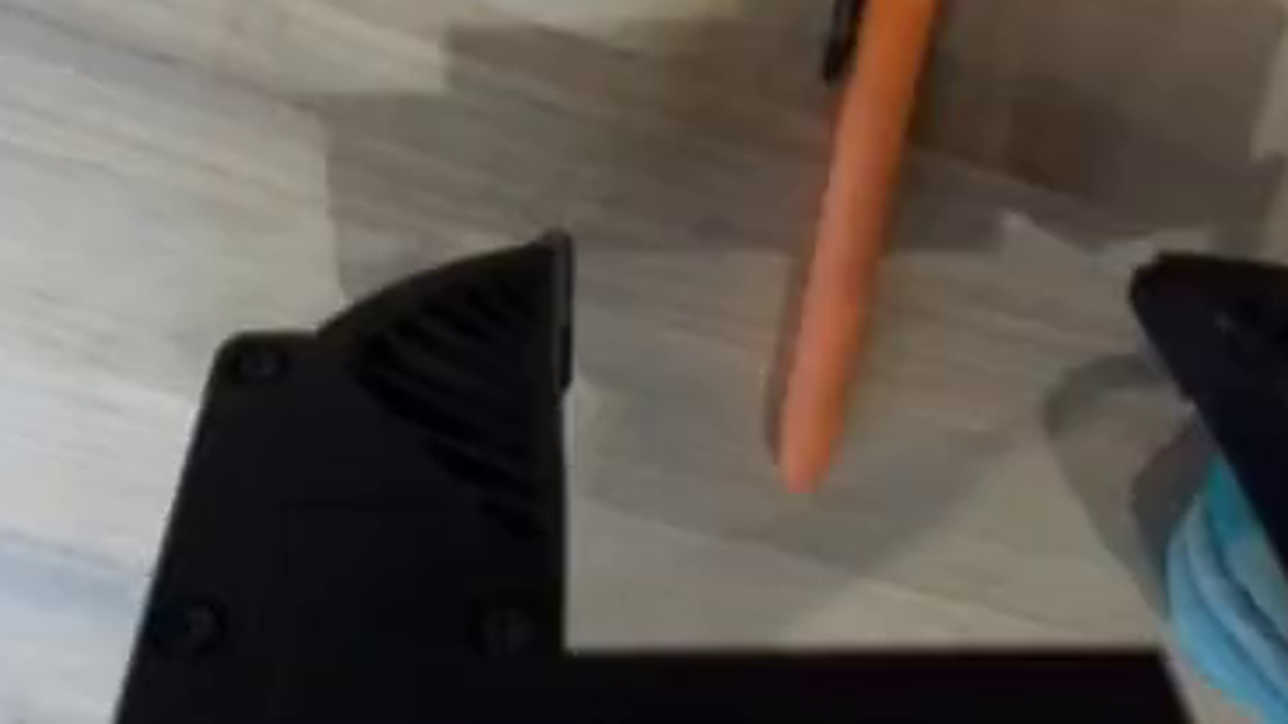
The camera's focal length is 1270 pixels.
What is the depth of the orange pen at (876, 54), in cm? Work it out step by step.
Physical size: about 1.4 cm
Edges: (831, 45), (924, 64)
Size in the image = sqrt((924 - 831)^2 + (64 - 45)^2) = 95 px
Distance = focal length * physical size / size in the image = 1270 * 1.4 / 95 = 18.7 cm
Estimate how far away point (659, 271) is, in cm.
21.5
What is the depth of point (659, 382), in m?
0.23
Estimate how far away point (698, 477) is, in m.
0.24
